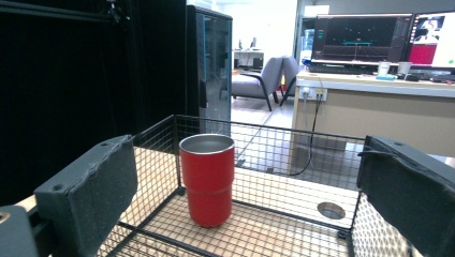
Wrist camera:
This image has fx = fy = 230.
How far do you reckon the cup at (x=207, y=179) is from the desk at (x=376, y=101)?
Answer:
145.6cm.
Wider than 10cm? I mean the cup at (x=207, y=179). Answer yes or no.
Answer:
No.
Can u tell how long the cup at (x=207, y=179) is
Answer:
14.9cm.
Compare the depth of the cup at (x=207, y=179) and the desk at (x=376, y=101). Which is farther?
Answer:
The desk.
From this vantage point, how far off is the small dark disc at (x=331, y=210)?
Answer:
43.9cm.
